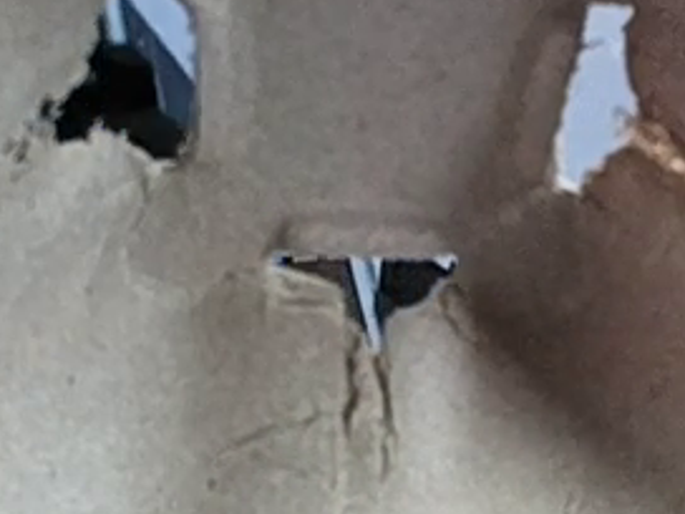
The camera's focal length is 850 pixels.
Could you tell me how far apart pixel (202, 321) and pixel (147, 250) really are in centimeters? 1.0 centimeters
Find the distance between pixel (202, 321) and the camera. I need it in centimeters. 9.5 centimeters
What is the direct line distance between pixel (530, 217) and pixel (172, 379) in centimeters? 4.4 centimeters
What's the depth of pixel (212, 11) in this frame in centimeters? 8.4 centimeters
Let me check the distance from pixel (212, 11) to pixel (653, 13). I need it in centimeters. 4.6 centimeters
